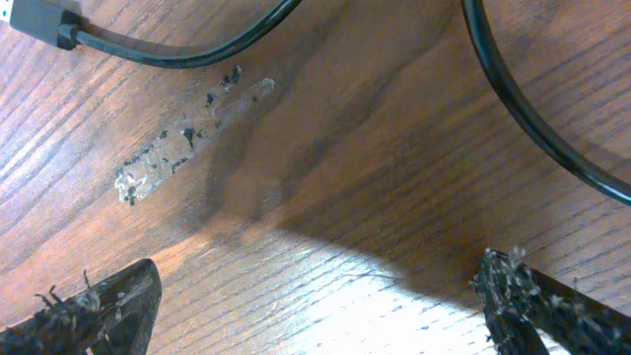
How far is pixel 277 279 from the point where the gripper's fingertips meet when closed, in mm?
26

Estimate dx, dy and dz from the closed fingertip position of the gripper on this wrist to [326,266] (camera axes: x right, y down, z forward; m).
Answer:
(0.005, -0.004, 0.016)

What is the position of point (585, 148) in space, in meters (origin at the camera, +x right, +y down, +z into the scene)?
(0.073, -0.008, 0.085)

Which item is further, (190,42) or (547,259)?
(190,42)

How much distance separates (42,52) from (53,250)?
3.51 inches

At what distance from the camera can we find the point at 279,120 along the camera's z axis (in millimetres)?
109

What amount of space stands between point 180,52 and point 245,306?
98mm

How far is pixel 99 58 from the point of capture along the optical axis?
12.8 cm

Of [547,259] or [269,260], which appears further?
[269,260]

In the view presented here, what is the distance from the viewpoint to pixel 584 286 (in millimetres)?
89

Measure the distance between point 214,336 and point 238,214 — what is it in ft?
0.174

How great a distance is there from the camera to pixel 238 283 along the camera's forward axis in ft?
0.400

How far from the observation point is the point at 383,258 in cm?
10.5

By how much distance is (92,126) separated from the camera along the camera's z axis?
13.3 centimetres

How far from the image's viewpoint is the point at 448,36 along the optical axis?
0.091 m

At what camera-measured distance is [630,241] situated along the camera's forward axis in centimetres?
8.5

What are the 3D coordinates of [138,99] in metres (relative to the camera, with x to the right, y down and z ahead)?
(-0.068, -0.030, 0.125)

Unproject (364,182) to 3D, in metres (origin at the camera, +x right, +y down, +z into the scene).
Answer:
(0.017, 0.002, 0.103)

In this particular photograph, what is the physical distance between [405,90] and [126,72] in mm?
106

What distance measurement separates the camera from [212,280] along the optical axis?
12.5 centimetres

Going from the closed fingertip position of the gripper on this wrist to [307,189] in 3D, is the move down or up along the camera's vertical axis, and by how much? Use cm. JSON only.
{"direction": "up", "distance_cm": 3.0}

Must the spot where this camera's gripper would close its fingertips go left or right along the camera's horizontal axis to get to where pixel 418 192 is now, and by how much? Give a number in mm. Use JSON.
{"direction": "right", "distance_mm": 33}

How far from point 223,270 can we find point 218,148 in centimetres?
4.7

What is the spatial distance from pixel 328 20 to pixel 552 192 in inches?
3.26

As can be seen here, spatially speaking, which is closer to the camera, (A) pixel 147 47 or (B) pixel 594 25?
(B) pixel 594 25
